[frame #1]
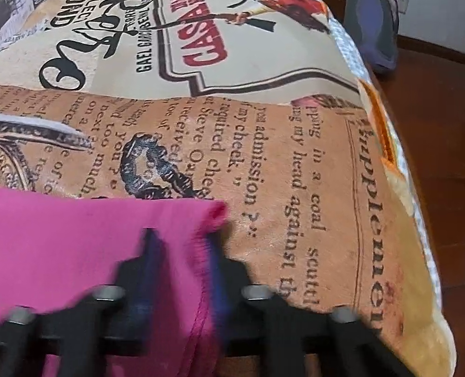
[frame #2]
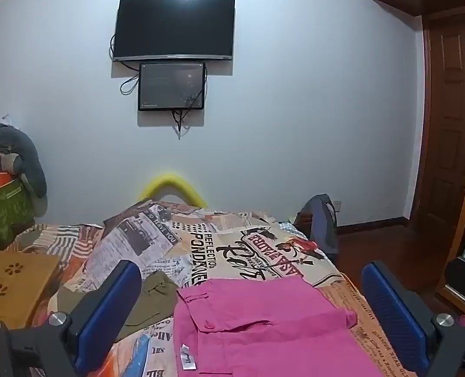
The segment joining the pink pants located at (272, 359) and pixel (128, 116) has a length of 1551 mm.
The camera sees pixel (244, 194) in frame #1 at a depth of 140 mm.
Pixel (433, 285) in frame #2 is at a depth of 1276 mm.
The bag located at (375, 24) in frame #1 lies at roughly 948 mm from the camera.
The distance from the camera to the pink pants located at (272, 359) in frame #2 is 357 mm.
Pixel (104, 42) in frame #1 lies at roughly 232 mm from the camera.
